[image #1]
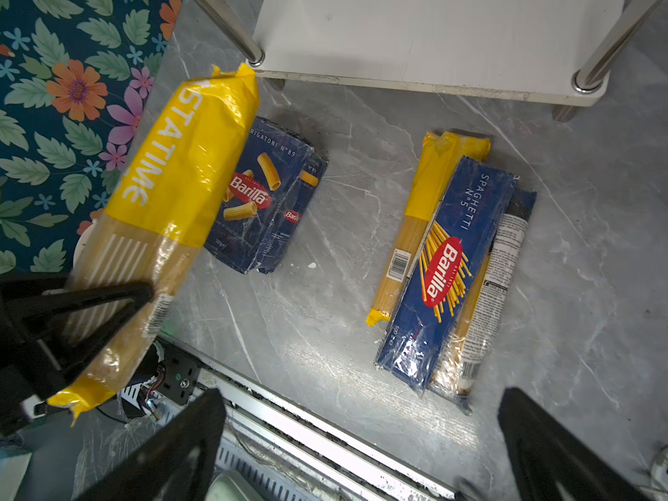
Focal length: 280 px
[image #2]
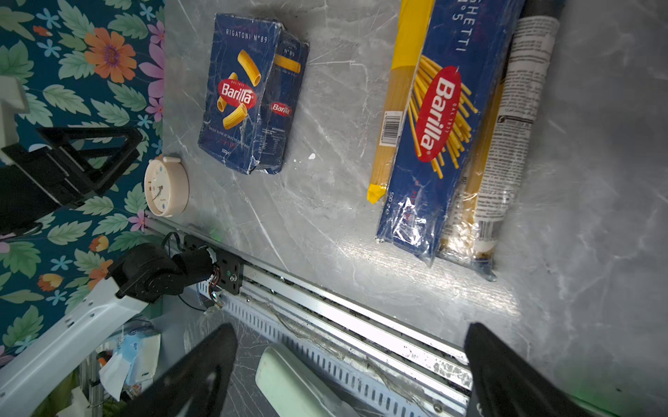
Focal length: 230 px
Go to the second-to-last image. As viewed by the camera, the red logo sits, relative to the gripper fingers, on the right.
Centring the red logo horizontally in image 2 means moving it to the left.
